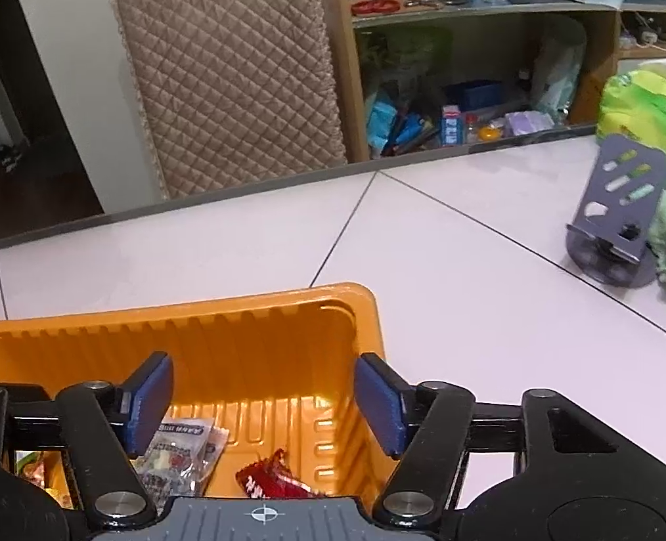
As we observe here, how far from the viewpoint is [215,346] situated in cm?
27.7

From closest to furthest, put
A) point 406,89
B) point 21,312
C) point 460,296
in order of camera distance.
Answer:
1. point 460,296
2. point 21,312
3. point 406,89

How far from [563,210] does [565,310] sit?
12.3cm

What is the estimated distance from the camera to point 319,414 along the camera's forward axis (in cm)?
28.6

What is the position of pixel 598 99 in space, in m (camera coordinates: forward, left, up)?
(0.965, -0.627, 0.377)

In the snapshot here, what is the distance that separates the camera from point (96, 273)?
1.373 feet

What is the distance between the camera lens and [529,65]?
1.185m

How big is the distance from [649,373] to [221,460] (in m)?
0.278

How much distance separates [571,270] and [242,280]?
262 millimetres

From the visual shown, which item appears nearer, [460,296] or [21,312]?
[460,296]

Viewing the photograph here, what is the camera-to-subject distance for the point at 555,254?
0.367 m

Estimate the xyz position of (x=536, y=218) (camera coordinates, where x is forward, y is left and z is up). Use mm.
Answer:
(403, -180, 43)

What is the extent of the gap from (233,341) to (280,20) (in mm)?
828

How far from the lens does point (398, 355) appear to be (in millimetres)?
318

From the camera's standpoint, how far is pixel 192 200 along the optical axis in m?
0.491

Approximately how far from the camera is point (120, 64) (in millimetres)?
1118

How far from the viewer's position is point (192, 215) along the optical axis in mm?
471

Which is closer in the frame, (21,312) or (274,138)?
(21,312)

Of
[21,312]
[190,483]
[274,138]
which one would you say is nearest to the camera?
[190,483]

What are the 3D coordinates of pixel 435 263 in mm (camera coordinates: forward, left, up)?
(378, -81, 5)

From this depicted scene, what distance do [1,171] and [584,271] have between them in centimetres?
291.8

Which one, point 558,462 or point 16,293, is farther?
point 16,293

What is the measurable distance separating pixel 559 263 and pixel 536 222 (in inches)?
2.13
